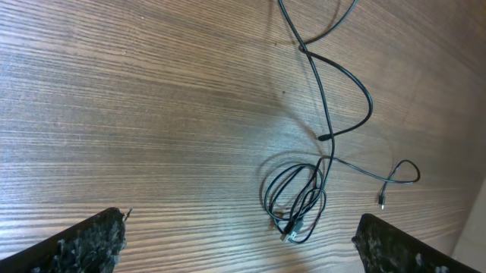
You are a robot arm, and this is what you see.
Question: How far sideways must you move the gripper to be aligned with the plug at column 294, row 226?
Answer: Best guess: 7.2 centimeters to the right.

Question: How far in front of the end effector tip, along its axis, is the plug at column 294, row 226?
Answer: About 18.7 centimeters.

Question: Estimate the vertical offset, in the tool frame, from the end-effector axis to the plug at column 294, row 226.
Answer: You'd move 19.6 centimeters down.

